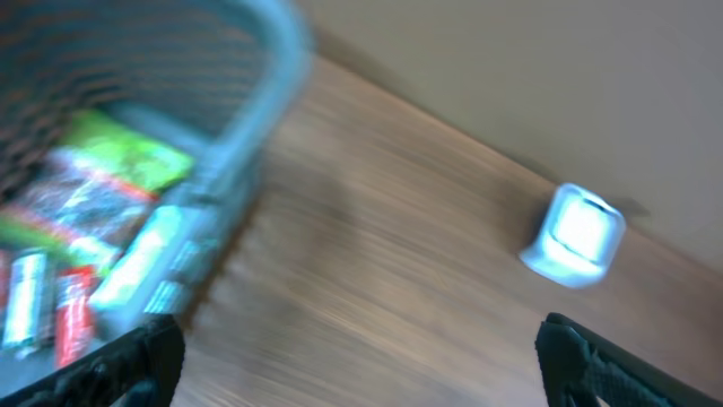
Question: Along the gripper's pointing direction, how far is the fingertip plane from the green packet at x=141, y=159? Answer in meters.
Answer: 0.350m

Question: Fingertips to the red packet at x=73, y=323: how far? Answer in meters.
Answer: 0.430m

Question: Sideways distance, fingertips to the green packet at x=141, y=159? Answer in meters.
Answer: Left 0.269m

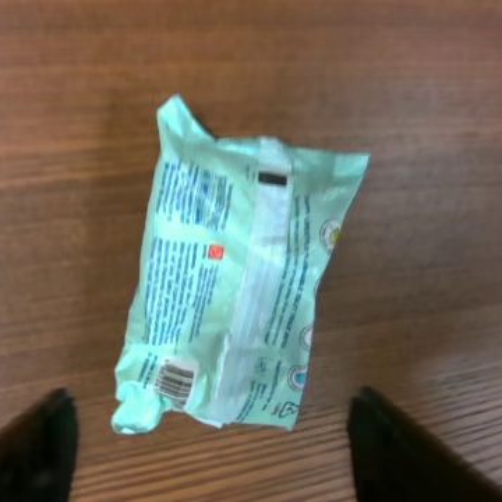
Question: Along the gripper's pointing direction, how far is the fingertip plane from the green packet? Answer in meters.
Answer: 0.068m

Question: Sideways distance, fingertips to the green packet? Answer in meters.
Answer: Right 0.004m

